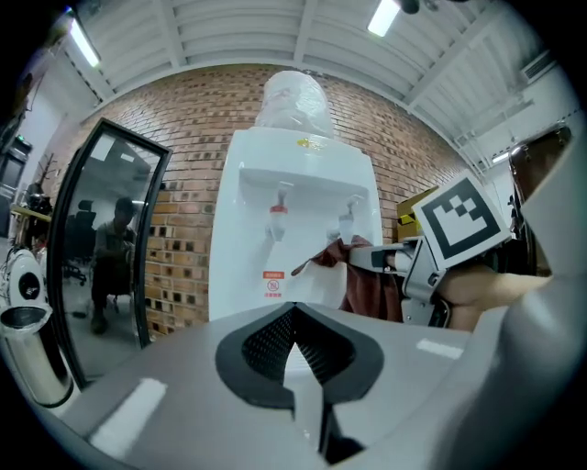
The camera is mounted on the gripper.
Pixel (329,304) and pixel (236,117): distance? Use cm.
105.3 cm or so.
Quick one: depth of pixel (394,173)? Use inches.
Estimated at 32.3 in.
